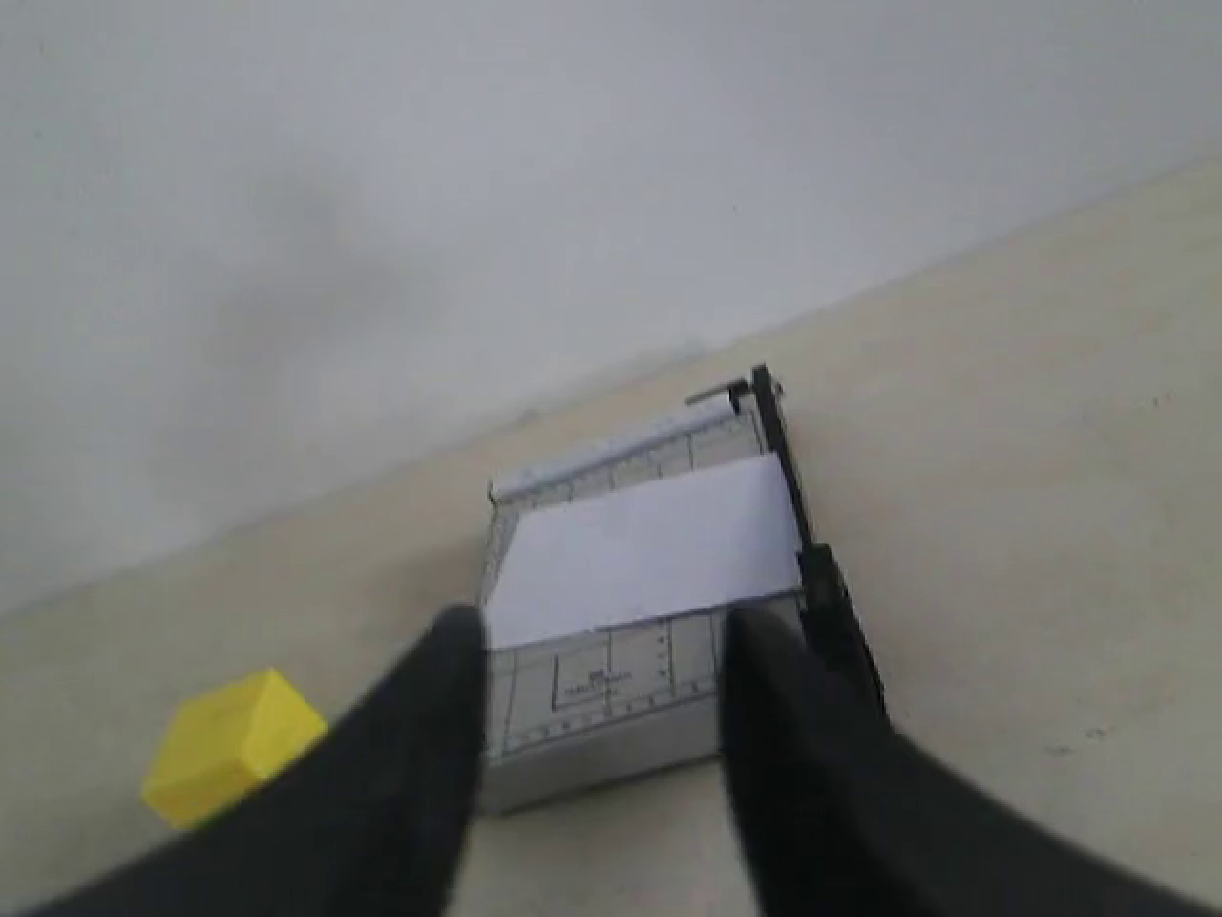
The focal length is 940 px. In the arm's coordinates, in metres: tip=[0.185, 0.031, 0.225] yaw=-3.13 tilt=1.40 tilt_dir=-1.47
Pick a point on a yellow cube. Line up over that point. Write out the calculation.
Yellow cube: pixel (231, 736)
Where the gripper would land: below the image
Offset right in the image ≈ -0.299 m
Offset up in the image ≈ 0.240 m
Image right, in the arm's axes = (cos(yaw), sin(yaw)) = (cos(-3.13), sin(-3.13)) = (-1.000, -0.012)
Image up, in the arm's axes = (-sin(yaw), cos(yaw)) = (0.012, -1.000)
Move = offset right × image right + offset up × image up = -0.299 × (-1.000, -0.012) + 0.240 × (0.012, -1.000) = (0.302, -0.236) m
Target = tip + move = (0.185, 0.031) + (0.302, -0.236) = (0.487, -0.205) m
Distance to move = √(0.302² + (-0.236)²) = 0.383 m
Lined up to begin with (within 0.02 m)? 0.383 ≥ 0.02, so no
